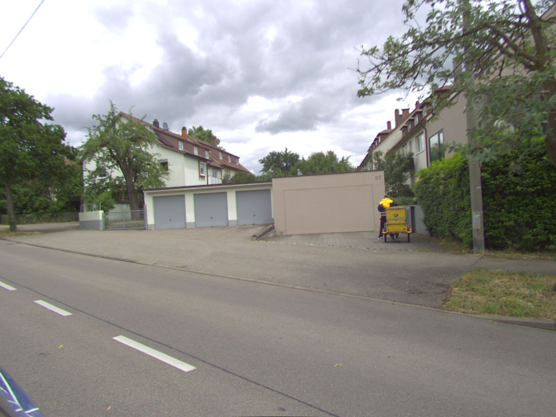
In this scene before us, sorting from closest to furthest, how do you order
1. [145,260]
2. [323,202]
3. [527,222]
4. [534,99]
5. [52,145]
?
[534,99] < [527,222] < [145,260] < [323,202] < [52,145]

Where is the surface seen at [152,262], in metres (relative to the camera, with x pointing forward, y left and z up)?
(10.41, 3.76, -1.58)

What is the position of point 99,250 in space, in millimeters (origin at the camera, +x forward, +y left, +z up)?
(14253, 7311, -1673)

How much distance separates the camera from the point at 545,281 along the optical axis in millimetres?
5615

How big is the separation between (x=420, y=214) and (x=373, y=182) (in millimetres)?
4011

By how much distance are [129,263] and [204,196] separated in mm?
11506

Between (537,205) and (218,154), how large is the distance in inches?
1745

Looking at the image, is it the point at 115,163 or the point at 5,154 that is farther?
the point at 115,163

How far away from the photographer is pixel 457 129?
1892 cm

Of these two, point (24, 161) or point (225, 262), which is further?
point (24, 161)

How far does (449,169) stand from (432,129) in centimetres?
1429

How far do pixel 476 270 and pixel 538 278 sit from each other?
110 cm

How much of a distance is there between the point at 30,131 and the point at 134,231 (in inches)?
351

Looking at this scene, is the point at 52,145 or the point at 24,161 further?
the point at 52,145

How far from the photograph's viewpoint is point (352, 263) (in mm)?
8640

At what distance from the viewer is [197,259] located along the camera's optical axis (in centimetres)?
1053

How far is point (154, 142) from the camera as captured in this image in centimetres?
3114

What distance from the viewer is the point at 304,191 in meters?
18.9

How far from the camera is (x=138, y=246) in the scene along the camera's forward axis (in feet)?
48.1

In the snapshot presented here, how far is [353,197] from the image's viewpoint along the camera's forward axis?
18.5m

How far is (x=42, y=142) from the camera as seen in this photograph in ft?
75.8

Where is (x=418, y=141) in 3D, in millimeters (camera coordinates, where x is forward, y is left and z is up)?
(27912, -11380, 5249)

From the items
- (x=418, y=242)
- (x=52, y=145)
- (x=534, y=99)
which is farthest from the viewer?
(x=52, y=145)
